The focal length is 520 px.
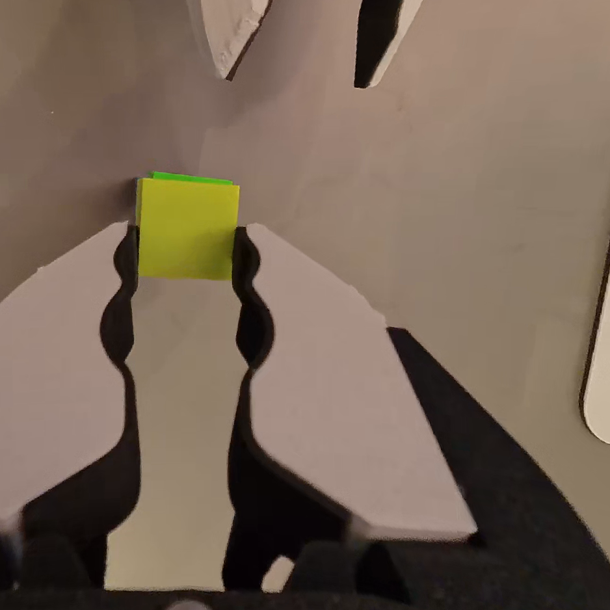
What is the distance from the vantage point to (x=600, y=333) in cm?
32.6

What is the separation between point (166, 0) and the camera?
20.8 cm

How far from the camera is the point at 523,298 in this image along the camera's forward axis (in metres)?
0.309

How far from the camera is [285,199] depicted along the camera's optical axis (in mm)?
249

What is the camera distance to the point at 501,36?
266 millimetres

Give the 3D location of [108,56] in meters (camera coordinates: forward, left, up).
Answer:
(0.205, 0.086, 0.108)

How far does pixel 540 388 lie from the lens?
328 millimetres

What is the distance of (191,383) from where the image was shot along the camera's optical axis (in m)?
0.257

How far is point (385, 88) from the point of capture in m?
0.253

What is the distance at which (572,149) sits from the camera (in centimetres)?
29.5
